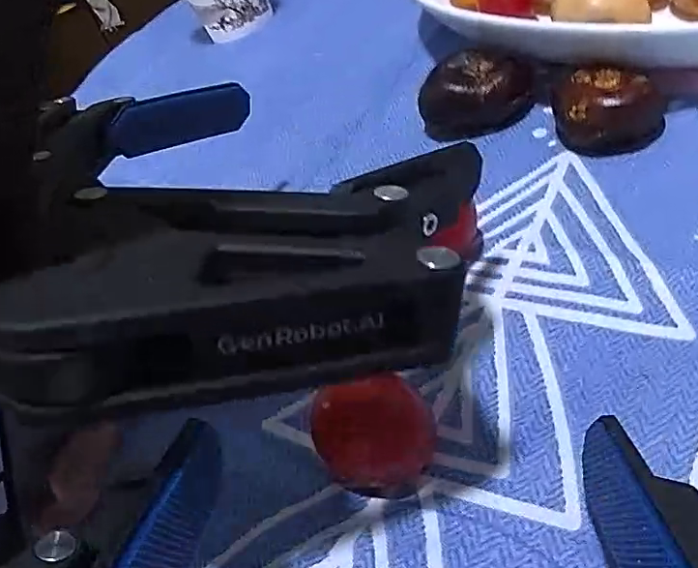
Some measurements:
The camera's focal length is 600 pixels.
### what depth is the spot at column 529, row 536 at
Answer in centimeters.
12.1 centimeters

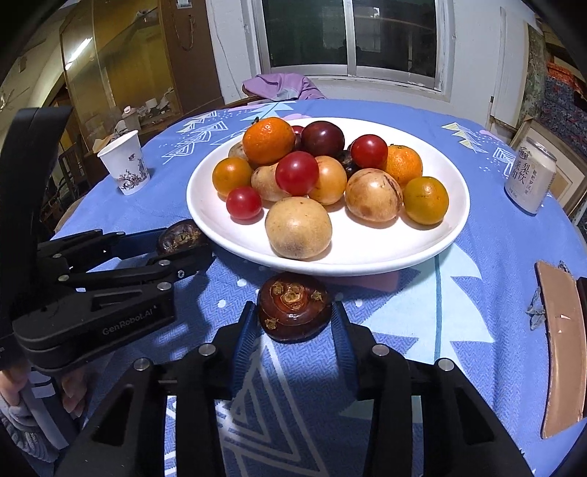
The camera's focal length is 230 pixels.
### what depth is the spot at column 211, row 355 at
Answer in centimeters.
7.1 centimeters

